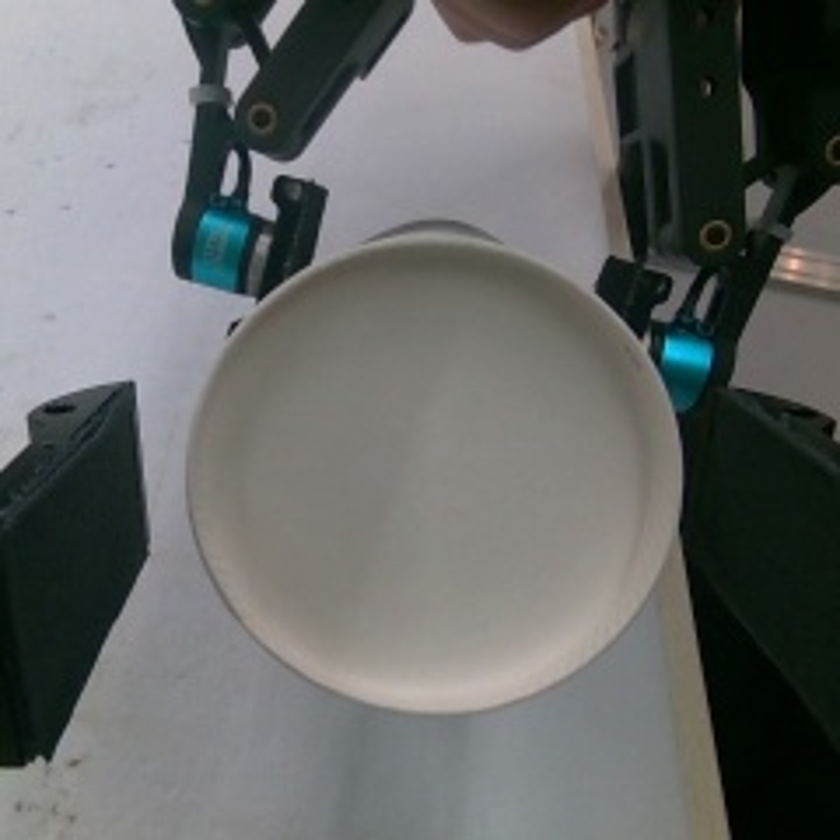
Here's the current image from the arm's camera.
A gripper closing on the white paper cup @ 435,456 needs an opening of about 5.2 cm.
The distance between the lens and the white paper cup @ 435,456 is 8.4 cm.
